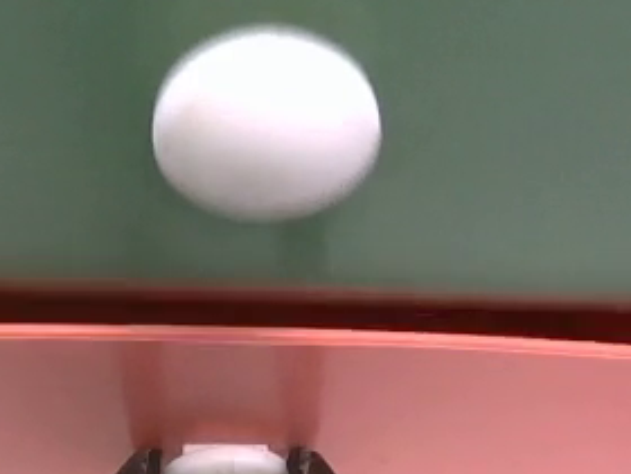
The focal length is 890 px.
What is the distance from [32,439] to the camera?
5.32 inches

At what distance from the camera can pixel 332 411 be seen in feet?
0.427

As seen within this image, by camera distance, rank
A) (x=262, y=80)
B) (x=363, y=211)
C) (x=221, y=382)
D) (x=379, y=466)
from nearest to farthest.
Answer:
(x=262, y=80) < (x=363, y=211) < (x=221, y=382) < (x=379, y=466)

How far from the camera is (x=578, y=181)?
0.101 m

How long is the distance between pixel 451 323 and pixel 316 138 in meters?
0.048

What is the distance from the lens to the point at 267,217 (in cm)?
9.5

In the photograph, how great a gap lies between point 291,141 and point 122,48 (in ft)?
0.058

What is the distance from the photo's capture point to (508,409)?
0.132 metres

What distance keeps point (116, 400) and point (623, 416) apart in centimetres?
7.6

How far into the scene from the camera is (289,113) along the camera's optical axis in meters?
0.083

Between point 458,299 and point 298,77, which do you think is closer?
point 298,77

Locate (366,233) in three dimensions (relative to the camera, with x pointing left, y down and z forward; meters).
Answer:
(-0.006, 0.000, 0.105)

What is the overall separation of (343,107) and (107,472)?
0.090 m

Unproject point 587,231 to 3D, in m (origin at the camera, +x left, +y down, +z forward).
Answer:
(-0.032, 0.000, 0.108)

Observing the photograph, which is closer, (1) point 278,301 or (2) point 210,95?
(2) point 210,95

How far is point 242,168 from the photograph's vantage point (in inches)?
3.41

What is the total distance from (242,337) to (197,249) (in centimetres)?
1.5

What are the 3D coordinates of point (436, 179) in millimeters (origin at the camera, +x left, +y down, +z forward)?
(-13, -6, 99)

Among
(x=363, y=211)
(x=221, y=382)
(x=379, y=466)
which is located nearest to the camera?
(x=363, y=211)

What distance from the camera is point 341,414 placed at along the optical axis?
0.131 meters

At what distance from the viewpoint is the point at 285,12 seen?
8.1 cm

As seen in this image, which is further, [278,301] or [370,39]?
[278,301]

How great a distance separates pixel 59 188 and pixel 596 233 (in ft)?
0.204
